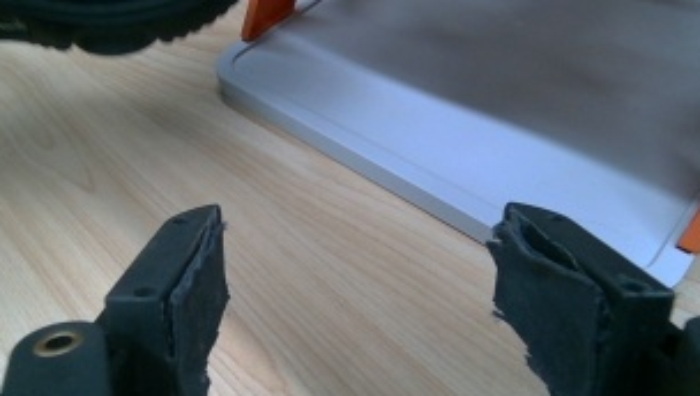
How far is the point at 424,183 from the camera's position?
212 millimetres

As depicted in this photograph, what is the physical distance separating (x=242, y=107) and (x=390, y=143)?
0.292 ft

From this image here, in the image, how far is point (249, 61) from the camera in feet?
0.913

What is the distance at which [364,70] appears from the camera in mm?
265

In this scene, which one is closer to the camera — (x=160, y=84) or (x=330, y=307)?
(x=330, y=307)

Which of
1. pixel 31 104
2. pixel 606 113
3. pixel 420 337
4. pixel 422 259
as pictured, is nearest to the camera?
pixel 420 337

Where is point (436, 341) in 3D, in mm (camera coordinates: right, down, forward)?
(30, 51, 178)

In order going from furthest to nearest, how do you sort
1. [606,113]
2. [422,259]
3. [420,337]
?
[606,113] → [422,259] → [420,337]

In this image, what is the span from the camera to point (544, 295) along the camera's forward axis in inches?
3.22

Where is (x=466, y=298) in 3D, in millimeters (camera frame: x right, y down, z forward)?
(43, 37, 188)

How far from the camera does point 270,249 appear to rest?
0.208 metres

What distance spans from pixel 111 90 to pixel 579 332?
0.288 metres

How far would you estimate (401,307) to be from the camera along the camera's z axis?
187mm

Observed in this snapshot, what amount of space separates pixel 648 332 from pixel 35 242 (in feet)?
0.781

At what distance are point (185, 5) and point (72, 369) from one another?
176 millimetres

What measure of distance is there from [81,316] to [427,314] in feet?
0.448

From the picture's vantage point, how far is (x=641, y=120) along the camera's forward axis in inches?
8.79

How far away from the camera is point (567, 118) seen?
0.748ft

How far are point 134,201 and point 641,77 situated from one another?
0.245 meters

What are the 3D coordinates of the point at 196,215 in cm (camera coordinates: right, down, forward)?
(-2.9, 0.3, 9.4)

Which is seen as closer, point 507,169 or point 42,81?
point 507,169

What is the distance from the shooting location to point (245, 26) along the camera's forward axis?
0.936 ft

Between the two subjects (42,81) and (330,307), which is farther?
(42,81)
